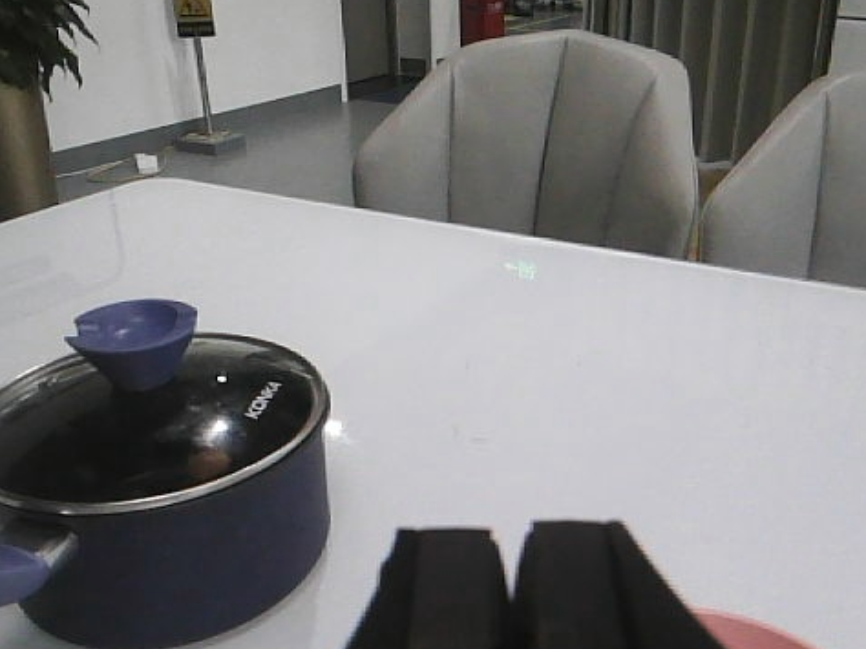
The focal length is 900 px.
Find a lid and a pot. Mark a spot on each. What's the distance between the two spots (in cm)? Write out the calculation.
Lid: at (70, 443), depth ≈ 41.3 cm
Pot: at (148, 468), depth ≈ 39.7 cm
Difference across the image ≈ 4.2 cm
Depth difference = 41.3 - 39.7 = 1.6 cm
Distance = sqrt(difference across the image^2 + depth difference^2) = sqrt(4.2^2 + 1.6^2) = 4.5 cm
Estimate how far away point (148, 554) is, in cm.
39.4
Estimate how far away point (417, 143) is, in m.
1.264
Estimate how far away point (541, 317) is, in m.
0.784
